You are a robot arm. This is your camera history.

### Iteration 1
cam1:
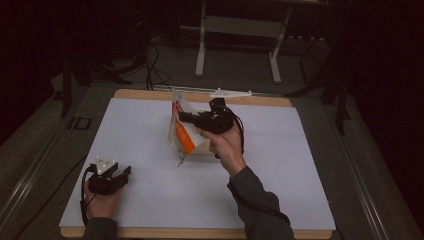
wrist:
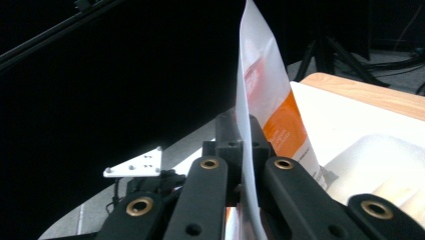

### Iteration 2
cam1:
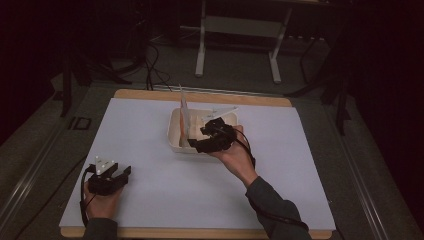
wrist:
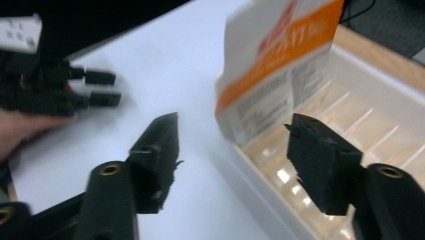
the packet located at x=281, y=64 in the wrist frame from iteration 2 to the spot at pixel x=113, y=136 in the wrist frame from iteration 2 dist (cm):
24.3
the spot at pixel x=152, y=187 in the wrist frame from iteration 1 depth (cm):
32.3
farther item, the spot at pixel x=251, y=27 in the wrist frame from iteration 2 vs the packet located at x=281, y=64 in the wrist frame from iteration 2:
packet located at x=281, y=64 in the wrist frame from iteration 2
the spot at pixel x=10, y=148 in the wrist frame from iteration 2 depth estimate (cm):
27.6
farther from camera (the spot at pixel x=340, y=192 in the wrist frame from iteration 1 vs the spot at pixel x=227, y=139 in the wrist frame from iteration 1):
spot at pixel x=340, y=192 in the wrist frame from iteration 1
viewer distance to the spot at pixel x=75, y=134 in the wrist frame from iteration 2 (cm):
31.3
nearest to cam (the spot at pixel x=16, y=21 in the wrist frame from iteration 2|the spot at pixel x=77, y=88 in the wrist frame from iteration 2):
spot at pixel x=16, y=21 in the wrist frame from iteration 2
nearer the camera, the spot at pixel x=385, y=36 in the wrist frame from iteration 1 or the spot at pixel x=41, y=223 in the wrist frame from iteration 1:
spot at pixel x=41, y=223 in the wrist frame from iteration 1
